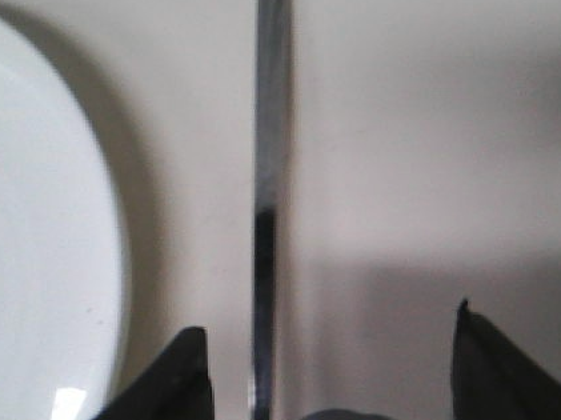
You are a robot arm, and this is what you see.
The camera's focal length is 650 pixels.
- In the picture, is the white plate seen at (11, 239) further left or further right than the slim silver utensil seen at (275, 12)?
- left
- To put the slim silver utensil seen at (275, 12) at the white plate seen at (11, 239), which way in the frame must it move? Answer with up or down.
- down
